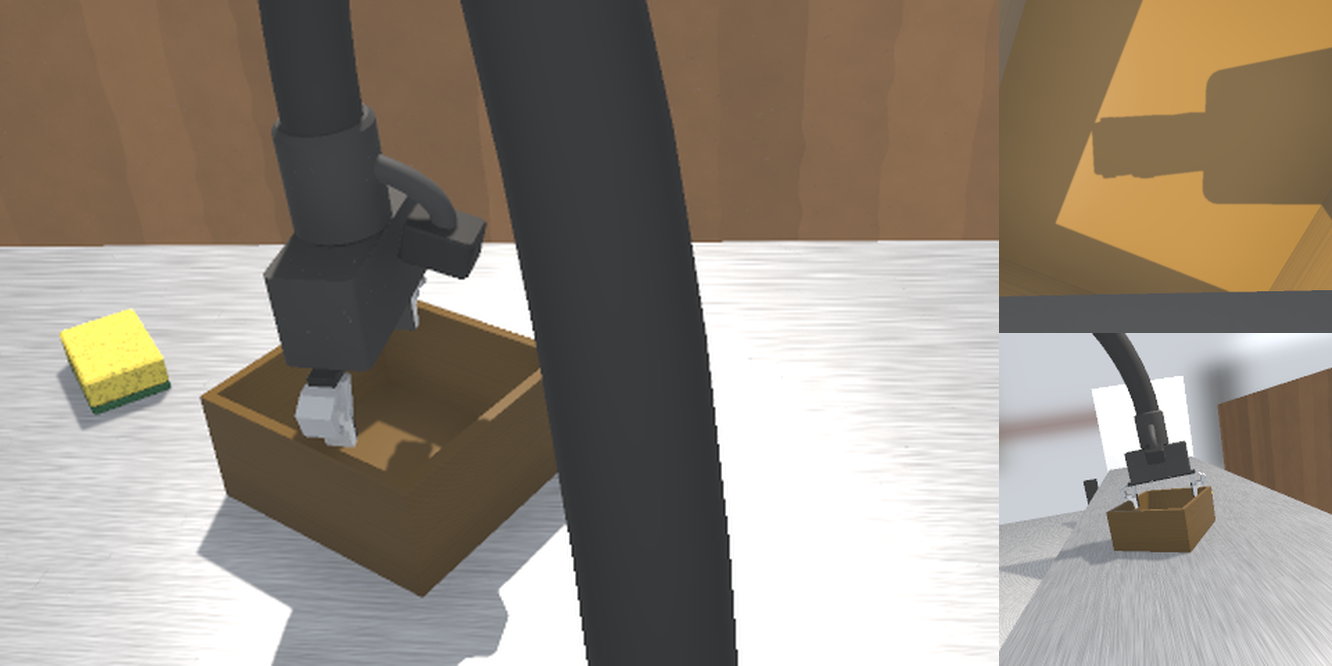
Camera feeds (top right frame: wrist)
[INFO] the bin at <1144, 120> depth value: 15 centimeters
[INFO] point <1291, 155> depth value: 15 centimeters
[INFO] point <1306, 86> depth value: 15 centimeters
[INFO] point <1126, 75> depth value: 14 centimeters
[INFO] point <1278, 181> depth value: 16 centimeters
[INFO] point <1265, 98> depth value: 15 centimeters
